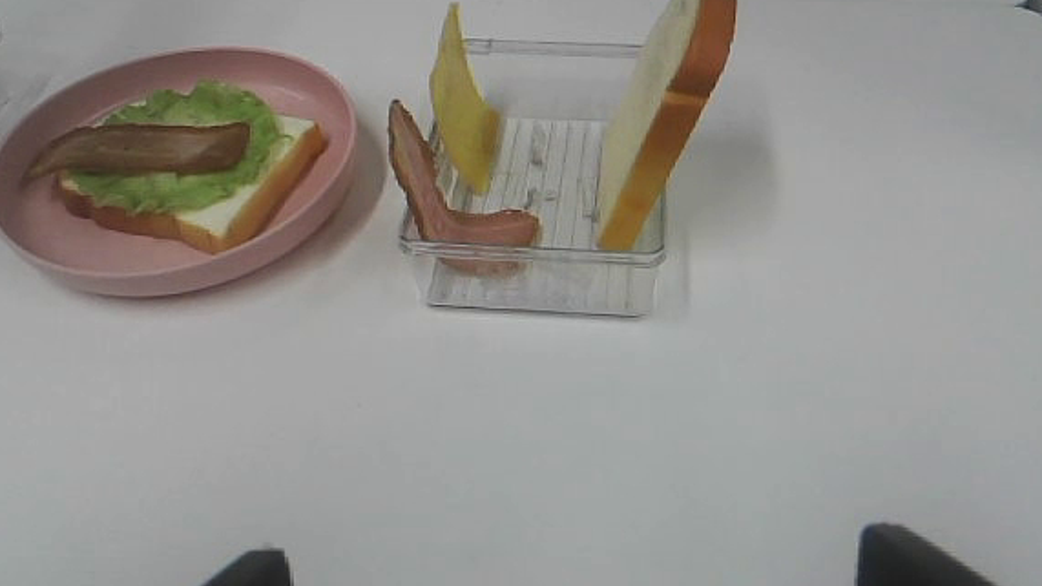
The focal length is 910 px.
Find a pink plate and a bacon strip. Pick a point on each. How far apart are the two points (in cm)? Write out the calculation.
Pink plate: pixel (90, 258), depth ≈ 50.2 cm
Bacon strip: pixel (121, 148), depth ≈ 52.4 cm
Difference in the image plane ≈ 6.5 cm
Depth difference = 52.4 − 50.2 = 2.2 cm
Distance = √(difference in the image plane² + depth difference²) = √(6.5² + 2.2²) = 6.9 cm
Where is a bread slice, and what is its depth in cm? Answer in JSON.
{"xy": [681, 59], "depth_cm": 42.5}
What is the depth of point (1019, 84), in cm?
60.8
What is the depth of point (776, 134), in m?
0.579
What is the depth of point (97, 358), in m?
0.464
